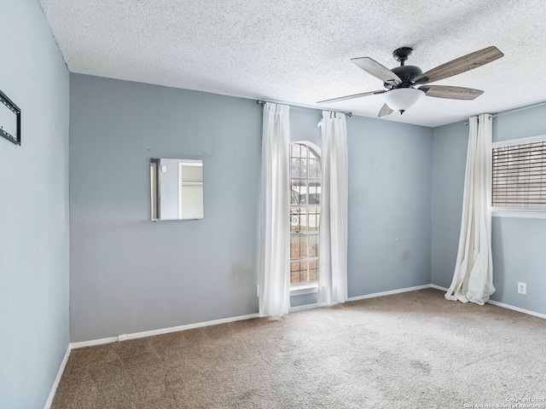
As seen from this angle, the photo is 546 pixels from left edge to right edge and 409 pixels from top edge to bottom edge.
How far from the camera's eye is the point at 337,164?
3.91 meters

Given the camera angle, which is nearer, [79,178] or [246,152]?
[79,178]

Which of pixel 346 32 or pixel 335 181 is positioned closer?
pixel 346 32

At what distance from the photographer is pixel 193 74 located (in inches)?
112

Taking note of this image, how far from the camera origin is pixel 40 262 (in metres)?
1.89

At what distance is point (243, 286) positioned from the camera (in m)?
3.49

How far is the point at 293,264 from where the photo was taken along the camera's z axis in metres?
4.05

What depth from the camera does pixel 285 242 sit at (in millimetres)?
3566

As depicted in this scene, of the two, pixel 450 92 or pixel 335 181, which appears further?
pixel 335 181

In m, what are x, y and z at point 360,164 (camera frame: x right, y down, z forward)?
(1.20, -0.56, 4.22)

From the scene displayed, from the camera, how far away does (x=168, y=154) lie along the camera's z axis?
3.13 meters

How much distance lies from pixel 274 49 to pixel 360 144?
7.29 feet

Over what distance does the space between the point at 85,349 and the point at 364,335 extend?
261 cm

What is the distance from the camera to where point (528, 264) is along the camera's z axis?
12.2 feet

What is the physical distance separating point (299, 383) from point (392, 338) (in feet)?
3.95

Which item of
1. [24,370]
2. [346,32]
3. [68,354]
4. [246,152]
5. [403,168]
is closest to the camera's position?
[24,370]

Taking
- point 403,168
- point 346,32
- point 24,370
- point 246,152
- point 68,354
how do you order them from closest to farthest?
point 24,370, point 346,32, point 68,354, point 246,152, point 403,168

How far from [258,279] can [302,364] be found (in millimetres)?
1177

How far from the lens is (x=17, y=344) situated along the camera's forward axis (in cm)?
149

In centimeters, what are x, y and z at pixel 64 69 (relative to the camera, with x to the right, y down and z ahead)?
(-175, -114, 259)

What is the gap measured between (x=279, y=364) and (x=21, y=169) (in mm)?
2215

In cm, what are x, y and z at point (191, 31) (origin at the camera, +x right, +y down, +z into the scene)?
(-56, -120, 213)

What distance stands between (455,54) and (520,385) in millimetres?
2538
